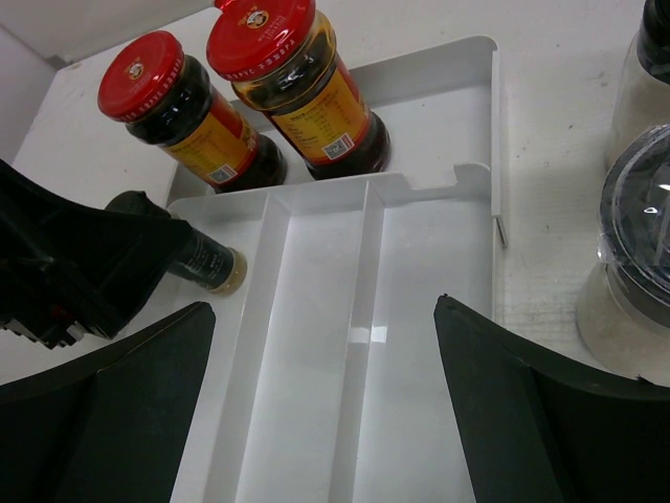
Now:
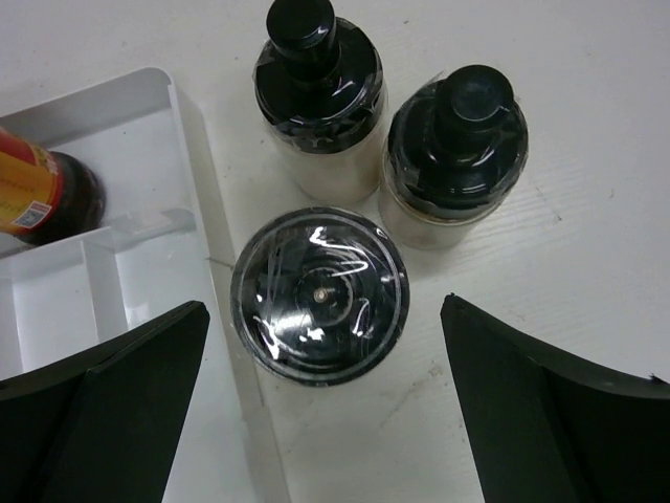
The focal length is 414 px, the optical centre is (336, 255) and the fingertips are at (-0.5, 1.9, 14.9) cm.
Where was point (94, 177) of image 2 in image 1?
[389, 137]
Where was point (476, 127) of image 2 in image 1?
out of view
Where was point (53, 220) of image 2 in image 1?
[348, 160]
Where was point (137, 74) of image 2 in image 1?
[463, 43]
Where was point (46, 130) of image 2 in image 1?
[367, 93]
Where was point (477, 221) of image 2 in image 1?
out of view
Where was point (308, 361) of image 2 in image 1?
out of view
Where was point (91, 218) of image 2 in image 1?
[375, 170]
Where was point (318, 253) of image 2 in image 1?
out of view
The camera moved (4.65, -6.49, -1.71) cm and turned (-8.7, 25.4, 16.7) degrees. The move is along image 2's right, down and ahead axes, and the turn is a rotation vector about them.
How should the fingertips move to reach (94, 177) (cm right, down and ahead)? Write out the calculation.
Match in image 1: (389, 137)
Lens distortion: small
Without the rotation = (389, 137) rotated by (8.7, -25.4, -16.7) degrees = (148, 72)
Disparity in y = 72 − 177 = -105 px
Pixels from centre = 72 − 255 = -183 px
Depth = (focal length × move down − pixels from centre × move ahead) / disparity = (414 × (-6.49) − (-183) × (-1.71)) / (-105) = (-2686.86 − 312.93) / (-105) = -2999.79 / (-105) = 28.6 cm
Right of the camera ≈ -17.0 cm
Down from the camera ≈ -5.4 cm
Offset = (right, down, depth) − fingertips = (-17.0, -5.4, 28.6) − (-0.5, 1.9, 14.9) = (-16.5, -7.3, 13.7) cm
Between the fingers? no
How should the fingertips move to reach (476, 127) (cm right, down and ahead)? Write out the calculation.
Match in image 1: out of view, so can't triangulate
Depth by eye ≈ 13.7 cm
Right of the camera = (x − centre x) × depth / focal length = (476 − 336) × 13.7 / 414 = 4.6 cm
Down from the camera = (y − centre y) × depth / focal length = (127 − 255) × 13.7 / 414 = -4.2 cm
Offset = (right, down, depth) − fingertips = (4.6, -4.2, 13.7) − (-0.5, 1.9, 14.9) = (5.1, -6.1, -1.2) cm
Between the fingers? no
